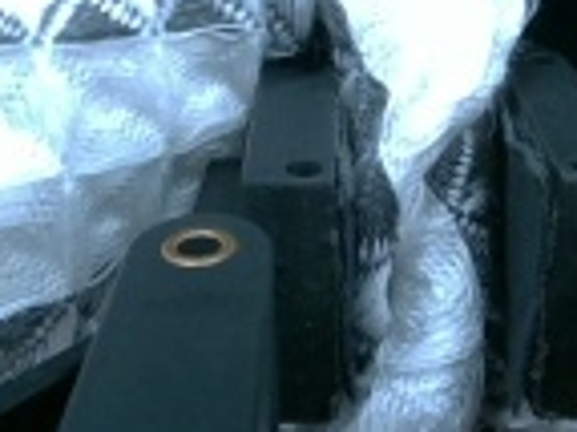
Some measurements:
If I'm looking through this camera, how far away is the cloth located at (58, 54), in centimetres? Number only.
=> 8.9
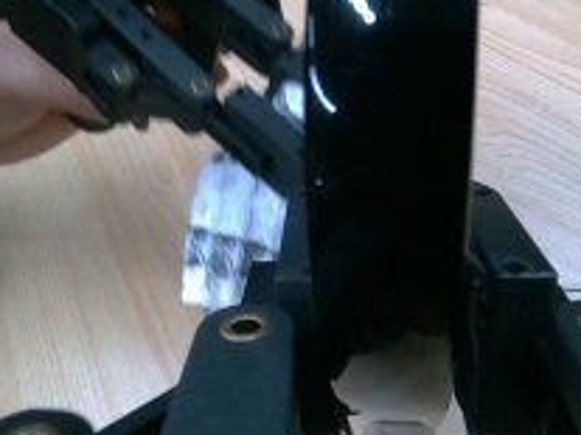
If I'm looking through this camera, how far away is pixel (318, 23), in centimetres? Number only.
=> 6.0
